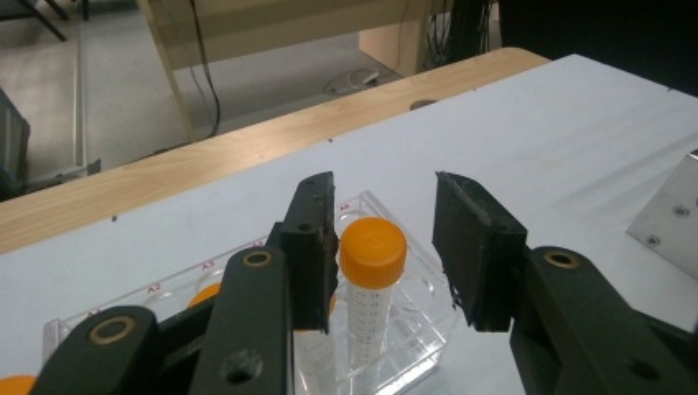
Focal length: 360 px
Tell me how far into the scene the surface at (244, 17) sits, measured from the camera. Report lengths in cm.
130.4 cm from the camera.
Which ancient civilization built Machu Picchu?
The Inca
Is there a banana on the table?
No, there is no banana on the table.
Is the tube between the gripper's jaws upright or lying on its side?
The tube is standing upright in the rack.
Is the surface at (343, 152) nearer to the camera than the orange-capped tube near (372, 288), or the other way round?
Should be the orange-capped tube near (372, 288).
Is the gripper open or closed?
It is open.
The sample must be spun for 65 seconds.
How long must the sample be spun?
The sample must be spun for 65 seconds.
